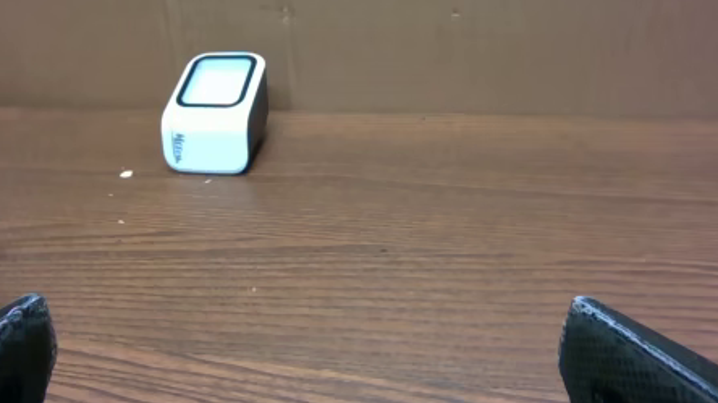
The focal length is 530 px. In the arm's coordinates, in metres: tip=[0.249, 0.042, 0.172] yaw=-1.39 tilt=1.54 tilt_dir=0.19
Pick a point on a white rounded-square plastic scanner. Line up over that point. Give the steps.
White rounded-square plastic scanner: pixel (217, 110)
Going straight down, the gripper lands: below the image
Gap right in the image ≈ -0.099 m
Gap up in the image ≈ 0.404 m
Image right, in the arm's axes = (cos(yaw), sin(yaw)) = (cos(-1.39), sin(-1.39)) = (0.180, -0.984)
Image up, in the arm's axes = (-sin(yaw), cos(yaw)) = (0.984, 0.180)
Move = gap right × image right + gap up × image up = -0.099 × (0.180, -0.984) + 0.404 × (0.984, 0.180) = (0.380, 0.170) m
Target = tip + move = (0.249, 0.042) + (0.380, 0.170) = (0.629, 0.212) m
Length of the move = √(0.380² + 0.170²) = 0.416 m
Lined up already (within 0.02 m)? 0.416 ≥ 0.02, so no
